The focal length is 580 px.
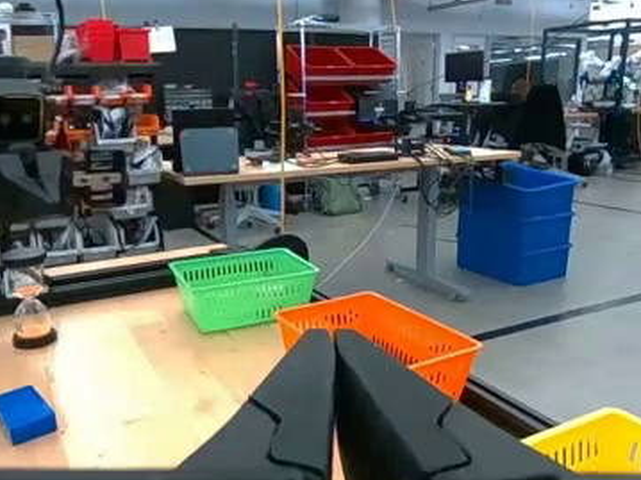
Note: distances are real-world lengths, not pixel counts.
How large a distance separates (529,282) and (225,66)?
2188 mm

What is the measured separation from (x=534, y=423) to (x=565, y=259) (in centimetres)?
281.5

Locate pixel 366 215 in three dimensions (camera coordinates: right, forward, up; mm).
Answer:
(319, 4204, 173)

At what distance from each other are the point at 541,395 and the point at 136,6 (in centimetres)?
392.5

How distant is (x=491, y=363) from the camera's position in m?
2.249

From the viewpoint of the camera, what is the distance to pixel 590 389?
2058mm

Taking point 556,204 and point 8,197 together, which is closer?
point 8,197

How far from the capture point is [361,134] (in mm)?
2884

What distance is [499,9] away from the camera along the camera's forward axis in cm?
492.3

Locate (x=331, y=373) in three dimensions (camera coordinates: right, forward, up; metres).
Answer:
(0.001, 0.086, -0.020)

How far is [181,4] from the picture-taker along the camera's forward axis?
4.495 metres

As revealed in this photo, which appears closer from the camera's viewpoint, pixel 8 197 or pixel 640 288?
pixel 8 197

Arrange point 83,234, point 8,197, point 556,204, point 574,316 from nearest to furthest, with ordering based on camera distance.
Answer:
point 8,197, point 83,234, point 574,316, point 556,204

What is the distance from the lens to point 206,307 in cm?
61.6

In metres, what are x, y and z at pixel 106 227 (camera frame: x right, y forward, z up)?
(-0.804, 2.156, 0.046)

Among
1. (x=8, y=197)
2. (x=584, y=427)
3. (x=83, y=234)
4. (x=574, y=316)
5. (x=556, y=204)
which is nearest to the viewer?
(x=584, y=427)

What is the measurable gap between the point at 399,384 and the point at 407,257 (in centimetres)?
330.5

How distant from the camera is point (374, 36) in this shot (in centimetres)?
449.8

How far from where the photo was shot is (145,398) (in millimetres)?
492

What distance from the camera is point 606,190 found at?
509.1 centimetres

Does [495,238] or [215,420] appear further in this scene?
[495,238]

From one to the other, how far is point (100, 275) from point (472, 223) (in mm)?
2536

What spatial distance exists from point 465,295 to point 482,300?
0.090m
